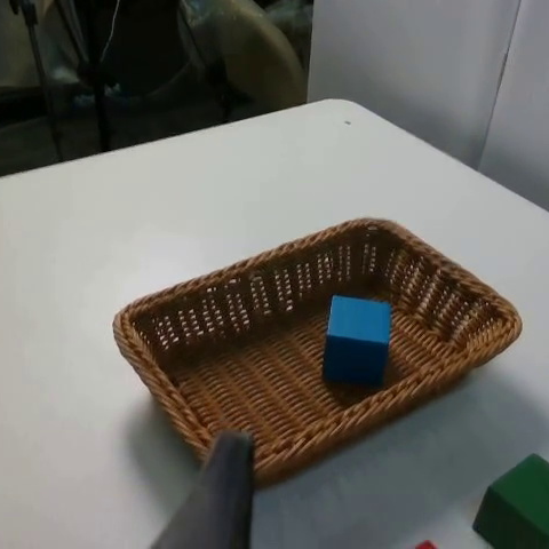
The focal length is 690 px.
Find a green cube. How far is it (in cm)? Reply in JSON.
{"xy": [535, 503], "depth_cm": 45.1}
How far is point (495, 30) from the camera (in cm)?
86.0
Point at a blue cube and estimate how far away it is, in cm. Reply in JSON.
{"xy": [356, 337], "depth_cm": 54.8}
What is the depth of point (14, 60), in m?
2.476
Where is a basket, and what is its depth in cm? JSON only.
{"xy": [136, 343], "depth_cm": 53.5}
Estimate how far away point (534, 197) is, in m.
0.892
